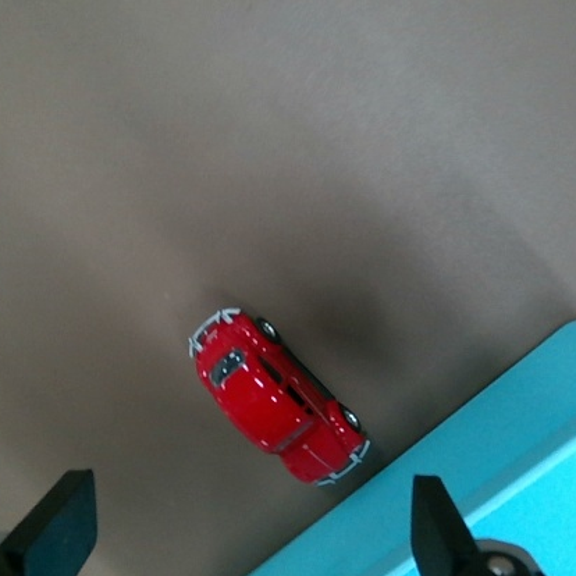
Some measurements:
Along the tool axis, the glossy red car sits beyond the tool tip by 11 cm.
